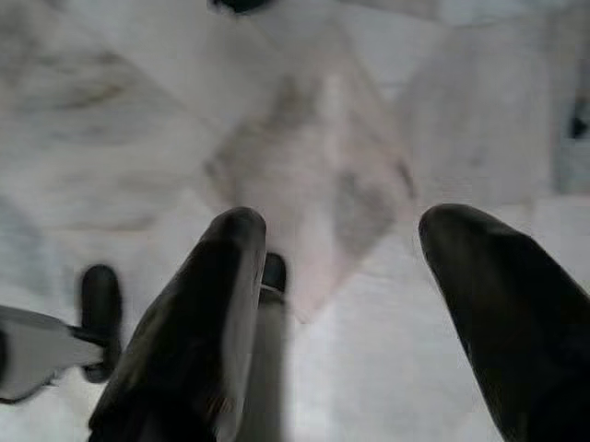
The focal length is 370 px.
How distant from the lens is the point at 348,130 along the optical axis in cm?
64.0

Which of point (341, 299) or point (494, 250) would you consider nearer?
point (494, 250)

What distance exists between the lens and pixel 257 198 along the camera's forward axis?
640mm

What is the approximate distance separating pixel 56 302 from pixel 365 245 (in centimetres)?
54.0

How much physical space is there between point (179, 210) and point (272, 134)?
0.21 metres

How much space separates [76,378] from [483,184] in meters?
0.78

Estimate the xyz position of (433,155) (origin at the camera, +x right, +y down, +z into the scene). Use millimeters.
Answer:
(239, -107, 643)

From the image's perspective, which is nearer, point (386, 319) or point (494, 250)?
point (494, 250)

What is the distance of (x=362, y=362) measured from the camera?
2.111ft

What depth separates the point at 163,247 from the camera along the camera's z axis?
639mm

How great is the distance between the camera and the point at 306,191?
64.0cm

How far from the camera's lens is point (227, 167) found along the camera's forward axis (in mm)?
639

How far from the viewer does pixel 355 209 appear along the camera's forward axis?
641 mm

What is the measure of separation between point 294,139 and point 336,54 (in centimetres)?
16.4

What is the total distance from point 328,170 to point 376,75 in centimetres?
18.4

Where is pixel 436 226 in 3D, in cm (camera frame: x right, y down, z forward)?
(3.6, 0.3, 9.4)

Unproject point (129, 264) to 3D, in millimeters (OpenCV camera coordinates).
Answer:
(-286, 83, 639)

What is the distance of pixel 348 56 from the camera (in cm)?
63.9

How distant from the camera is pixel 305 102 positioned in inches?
25.17

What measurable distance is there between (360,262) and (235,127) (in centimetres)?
31.7
